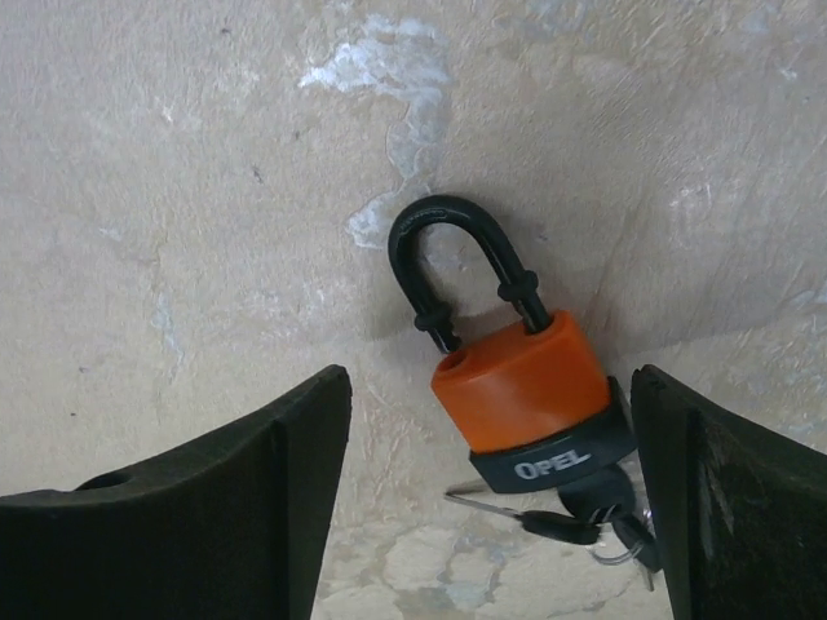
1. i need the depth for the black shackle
13.6 centimeters.
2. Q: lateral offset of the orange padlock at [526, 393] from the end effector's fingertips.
Right by 0.9 centimeters.
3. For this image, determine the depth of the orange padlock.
14.5 centimeters.
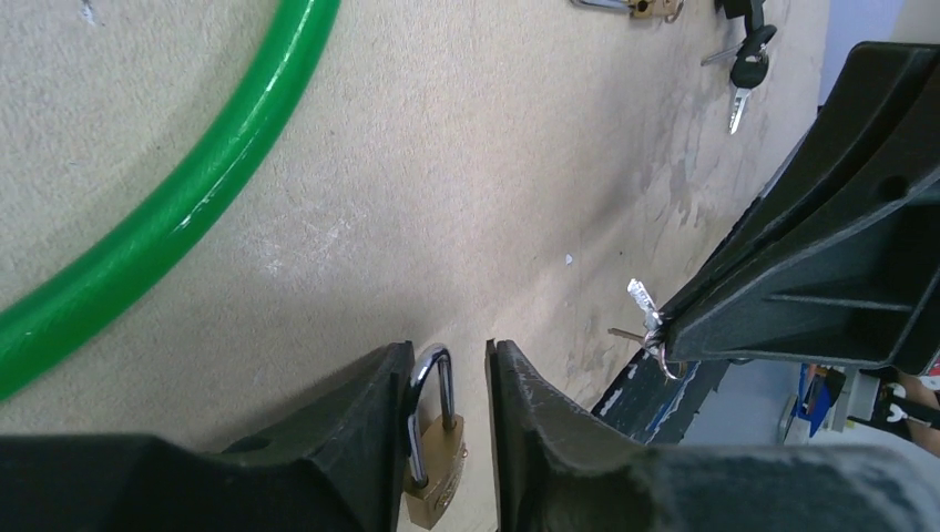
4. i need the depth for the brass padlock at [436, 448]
15.2 centimeters.
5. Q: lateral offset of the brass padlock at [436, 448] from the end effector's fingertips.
Left by 0.5 centimeters.
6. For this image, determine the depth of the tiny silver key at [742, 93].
34.7 centimeters.
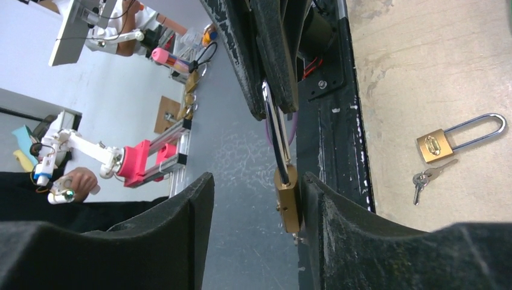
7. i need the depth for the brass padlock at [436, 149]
27.0 centimeters.
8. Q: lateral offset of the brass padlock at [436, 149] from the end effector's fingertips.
Right by 18.4 centimeters.
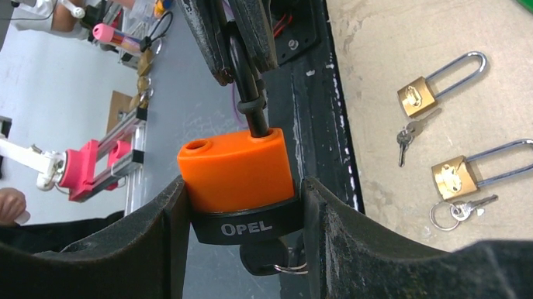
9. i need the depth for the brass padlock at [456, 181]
26.5 centimeters.
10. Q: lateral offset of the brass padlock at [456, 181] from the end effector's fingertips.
Right by 16.4 centimeters.
